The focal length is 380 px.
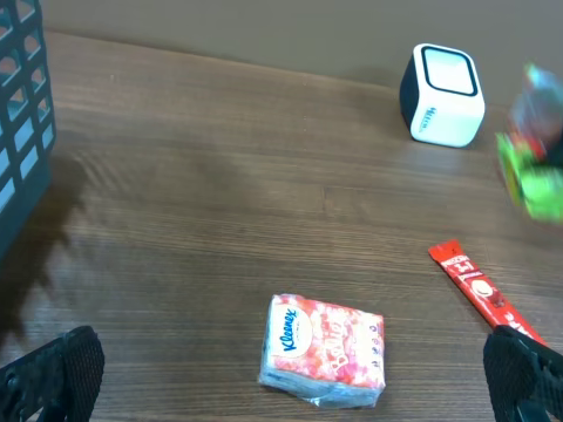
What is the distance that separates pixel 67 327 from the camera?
238 millimetres

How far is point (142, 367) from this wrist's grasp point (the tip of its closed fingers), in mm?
167

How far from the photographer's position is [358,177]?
16.02 inches

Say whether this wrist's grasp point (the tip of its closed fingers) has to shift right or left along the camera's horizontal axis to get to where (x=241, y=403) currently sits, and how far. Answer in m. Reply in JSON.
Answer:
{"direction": "left", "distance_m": 0.026}

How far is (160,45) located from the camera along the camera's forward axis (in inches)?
22.32

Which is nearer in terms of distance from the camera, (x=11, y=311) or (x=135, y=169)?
(x=11, y=311)

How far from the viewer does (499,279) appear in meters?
0.328

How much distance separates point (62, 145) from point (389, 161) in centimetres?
34.1

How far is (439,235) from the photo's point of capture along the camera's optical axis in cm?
35.9

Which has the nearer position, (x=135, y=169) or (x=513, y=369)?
(x=513, y=369)

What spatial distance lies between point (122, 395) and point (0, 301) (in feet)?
0.336

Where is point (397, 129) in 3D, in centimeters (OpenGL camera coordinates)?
(15.4, 10.9, -50.1)

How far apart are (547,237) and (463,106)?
0.181 m

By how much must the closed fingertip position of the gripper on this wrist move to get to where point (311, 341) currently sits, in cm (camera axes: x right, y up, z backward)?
(1.5, -4.4, -13.0)

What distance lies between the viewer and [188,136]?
16.11 inches

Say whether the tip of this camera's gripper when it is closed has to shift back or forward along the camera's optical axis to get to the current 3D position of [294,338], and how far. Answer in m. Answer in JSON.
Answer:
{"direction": "forward", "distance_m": 0.129}

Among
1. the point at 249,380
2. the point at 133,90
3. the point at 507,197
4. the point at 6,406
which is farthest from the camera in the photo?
the point at 133,90

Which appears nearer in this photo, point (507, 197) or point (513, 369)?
point (513, 369)

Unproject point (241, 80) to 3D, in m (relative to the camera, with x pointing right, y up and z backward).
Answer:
(-0.056, 0.182, -0.531)

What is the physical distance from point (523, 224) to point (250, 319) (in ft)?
1.037

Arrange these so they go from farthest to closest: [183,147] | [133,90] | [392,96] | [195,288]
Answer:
[392,96], [133,90], [183,147], [195,288]

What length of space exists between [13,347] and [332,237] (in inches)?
9.22

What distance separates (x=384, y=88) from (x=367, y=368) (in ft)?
1.598

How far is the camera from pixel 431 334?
0.276 meters

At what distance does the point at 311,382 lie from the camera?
0.215 metres

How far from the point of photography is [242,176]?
14.79 inches

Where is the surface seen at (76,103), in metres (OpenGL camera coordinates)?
(-0.221, 0.116, -0.420)
